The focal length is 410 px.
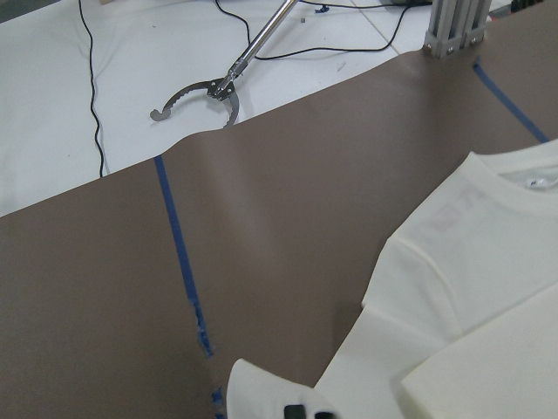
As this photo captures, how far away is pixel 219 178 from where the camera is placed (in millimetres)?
471

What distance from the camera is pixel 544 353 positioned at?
0.327 meters

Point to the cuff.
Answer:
(270, 392)

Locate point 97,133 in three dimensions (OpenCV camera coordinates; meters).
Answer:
(-0.312, -0.133, 0.693)

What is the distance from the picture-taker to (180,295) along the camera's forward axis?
1.325 ft

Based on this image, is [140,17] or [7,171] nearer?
[7,171]

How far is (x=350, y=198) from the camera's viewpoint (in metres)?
0.430

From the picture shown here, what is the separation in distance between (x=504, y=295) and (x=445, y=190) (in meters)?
0.116

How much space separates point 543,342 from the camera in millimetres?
331

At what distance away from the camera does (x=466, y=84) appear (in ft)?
1.591

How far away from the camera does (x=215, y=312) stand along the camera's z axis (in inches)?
15.31

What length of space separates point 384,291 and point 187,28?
0.676m

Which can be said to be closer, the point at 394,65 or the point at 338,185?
the point at 338,185

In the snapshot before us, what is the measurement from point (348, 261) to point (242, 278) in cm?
10.5

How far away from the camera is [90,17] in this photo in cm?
88.2

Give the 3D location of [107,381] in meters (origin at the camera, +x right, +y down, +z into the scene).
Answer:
(-0.158, 0.157, 0.373)

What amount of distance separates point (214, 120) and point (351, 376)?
467mm

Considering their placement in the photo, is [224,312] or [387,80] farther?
[387,80]
